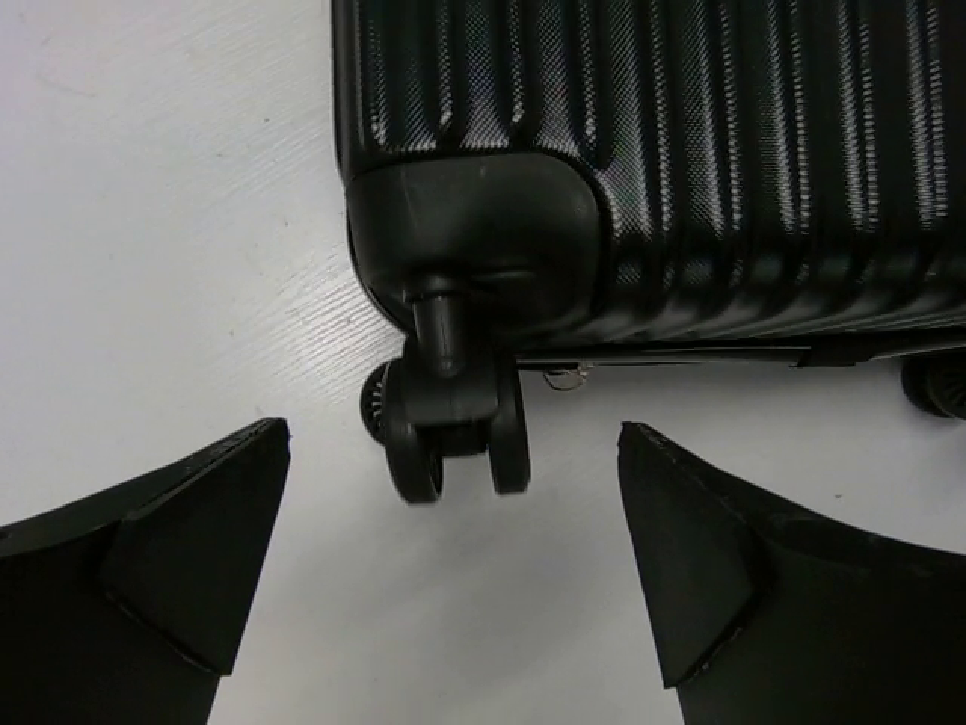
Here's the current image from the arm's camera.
Which side of the luggage at [592, 182], left or right in the camera view, faces away from the double caster wheel at [417, 452]?
Answer:
right
If you cut the photo vertically between the luggage at [592, 182] and the double caster wheel at [417, 452], would the double caster wheel at [417, 452] be on the left-hand piece?
Answer:
yes
A graduated filter darkens the photo progressively toward its top edge. Which of the luggage at [592, 182] or the spoked wheel at [507, 429] gets darkened more?
Answer:
the luggage
